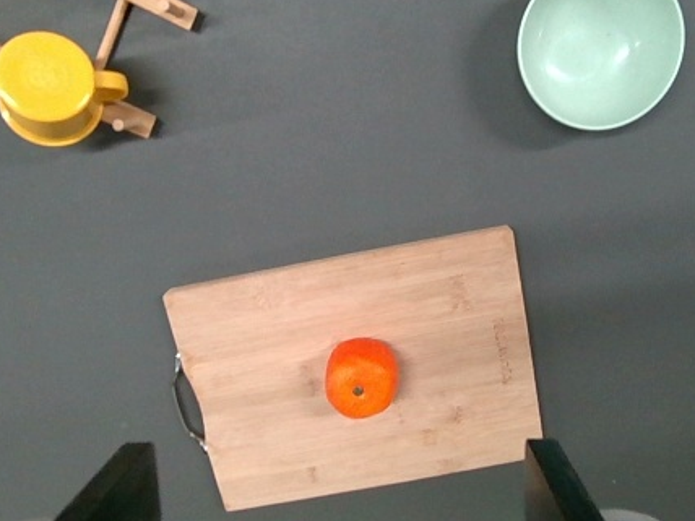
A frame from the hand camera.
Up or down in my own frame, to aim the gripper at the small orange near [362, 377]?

Down.

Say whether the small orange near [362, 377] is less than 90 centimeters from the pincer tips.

Yes.

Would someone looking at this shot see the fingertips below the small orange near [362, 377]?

Yes.

